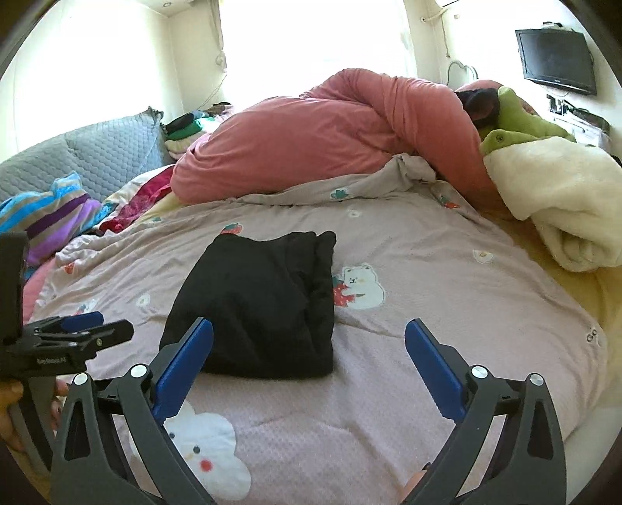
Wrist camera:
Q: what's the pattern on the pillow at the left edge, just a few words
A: Multicoloured stripes
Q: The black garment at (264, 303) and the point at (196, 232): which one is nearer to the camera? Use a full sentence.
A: Looking at the black garment at (264, 303) and the point at (196, 232), what sits nearer the lens is the black garment at (264, 303).
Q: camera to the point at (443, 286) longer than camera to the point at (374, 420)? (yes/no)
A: yes
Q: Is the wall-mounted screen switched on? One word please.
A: No
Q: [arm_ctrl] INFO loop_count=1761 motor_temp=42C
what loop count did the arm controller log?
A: The arm controller logged a loop count of 1761.
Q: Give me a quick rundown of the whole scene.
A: A bed with a pale pinkish sheet has a folded black cloth lying in the middle, with dark gripper jaws with blue pads in the foreground. A bunched-up pink comforter, a small stack of folded clothes and a rolled cream blanket with something green on it sit towards the back. Behind the bed there's a bright window and a TV on the wall.
